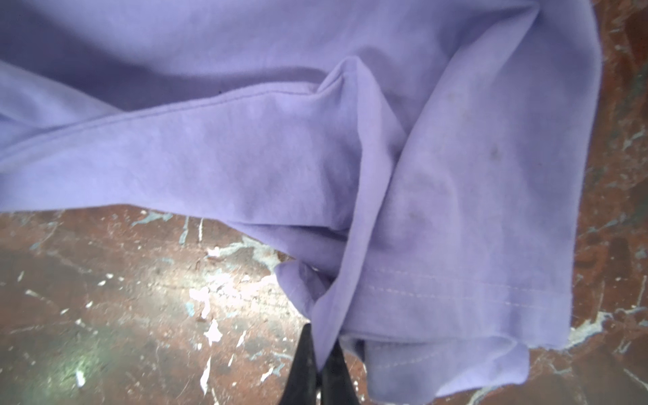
Looking at this photo, what's the depth of point 203,259 (cm)? Reply in plain English. Maybe 12.9 cm.
Quick one: depth of the t-shirt seen at 316,158 (cm)? Reply in plain English. Around 10.3 cm.
Depth reading at point 259,215 (cm)? Reply in plain English. Maybe 10.5 cm.
i need the depth for point 230,389
In cm, please. Reply in plain English. About 14.1 cm.
Point 201,314 or point 215,31: which one is nearer the camera? Reply in plain English. Point 215,31 is in front.
